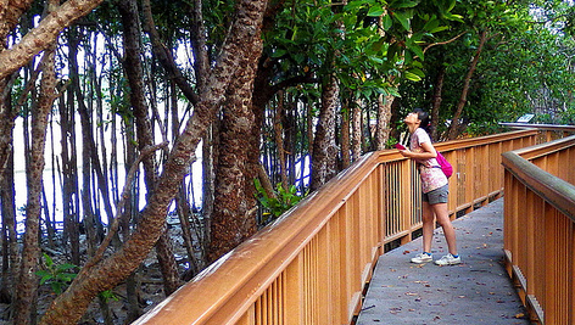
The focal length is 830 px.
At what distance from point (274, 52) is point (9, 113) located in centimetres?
220

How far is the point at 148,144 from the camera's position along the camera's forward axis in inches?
306

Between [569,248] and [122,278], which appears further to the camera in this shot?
[122,278]

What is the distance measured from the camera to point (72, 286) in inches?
193

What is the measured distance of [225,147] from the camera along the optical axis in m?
5.96

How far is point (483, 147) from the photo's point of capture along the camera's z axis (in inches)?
477

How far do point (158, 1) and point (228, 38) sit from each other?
3.86 m

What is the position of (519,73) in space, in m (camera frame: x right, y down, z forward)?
(4.75, -1.82, 17.66)

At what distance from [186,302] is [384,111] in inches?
422

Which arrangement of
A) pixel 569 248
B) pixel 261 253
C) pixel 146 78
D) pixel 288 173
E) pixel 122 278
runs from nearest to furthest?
pixel 261 253 → pixel 569 248 → pixel 122 278 → pixel 146 78 → pixel 288 173

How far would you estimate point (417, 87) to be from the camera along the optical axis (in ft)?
57.8

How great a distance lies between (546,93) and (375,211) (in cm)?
2748

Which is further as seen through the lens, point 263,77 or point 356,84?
point 263,77

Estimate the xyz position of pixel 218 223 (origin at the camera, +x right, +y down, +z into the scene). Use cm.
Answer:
(-49, 43, 583)

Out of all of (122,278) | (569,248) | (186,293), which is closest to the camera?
(186,293)

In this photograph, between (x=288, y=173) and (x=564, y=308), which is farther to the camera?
(x=288, y=173)

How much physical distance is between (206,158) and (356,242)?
727 cm

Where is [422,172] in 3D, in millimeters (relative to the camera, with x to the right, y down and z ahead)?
(1271, 96, 8029)

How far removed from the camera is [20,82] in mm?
13779

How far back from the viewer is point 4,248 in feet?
42.0

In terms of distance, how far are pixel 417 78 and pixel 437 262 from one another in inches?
90.3

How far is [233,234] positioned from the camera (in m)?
5.80

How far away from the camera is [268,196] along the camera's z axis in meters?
8.38
